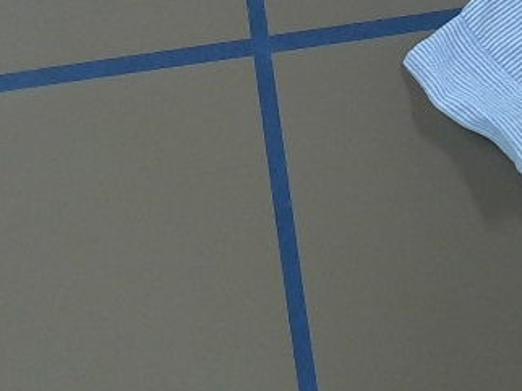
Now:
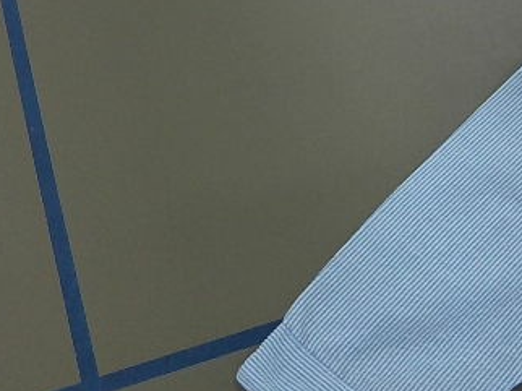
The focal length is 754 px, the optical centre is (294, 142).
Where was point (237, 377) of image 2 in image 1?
[405, 59]
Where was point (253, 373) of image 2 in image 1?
[423, 58]
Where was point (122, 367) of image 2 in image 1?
[292, 30]
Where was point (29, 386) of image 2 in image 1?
[200, 35]
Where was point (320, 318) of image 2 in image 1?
[502, 15]
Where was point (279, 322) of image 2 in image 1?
[457, 12]
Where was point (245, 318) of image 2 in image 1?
[423, 3]
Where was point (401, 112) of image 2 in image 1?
out of view
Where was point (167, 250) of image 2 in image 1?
out of view
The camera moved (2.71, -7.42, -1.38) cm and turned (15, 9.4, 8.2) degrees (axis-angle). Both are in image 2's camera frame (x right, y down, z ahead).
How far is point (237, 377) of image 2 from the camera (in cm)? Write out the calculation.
In image 1: (405, 59)
Lens distortion: small
Without the rotation = (405, 59) rotated by (-15, -9.4, -8.2) degrees = (282, 251)
Disparity in y = 251 - 377 = -126 px
Pixels from centre = 251 - 142 = 109 px
Depth = (focal length * move down - pixels from centre * move ahead) / disparity = (754 * (-7.42) - 109 * (-1.38)) / (-126) = (-5594.68 - (-150.42)) / (-126) = -5444.26 / (-126) = 43.2 cm
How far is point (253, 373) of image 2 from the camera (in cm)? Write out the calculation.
In image 1: (423, 58)
Lens distortion: small
Without the rotation = (423, 58) rotated by (-15, -9.4, -8.2) degrees = (299, 248)
Disparity in y = 248 - 373 = -125 px
Pixels from centre = 248 - 142 = 106 px
Depth = (focal length * move down - pixels from centre * move ahead) / disparity = (754 * (-7.42) - 106 * (-1.38)) / (-125) = (-5594.68 - (-146.28)) / (-125) = -5448.4 / (-125) = 43.6 cm
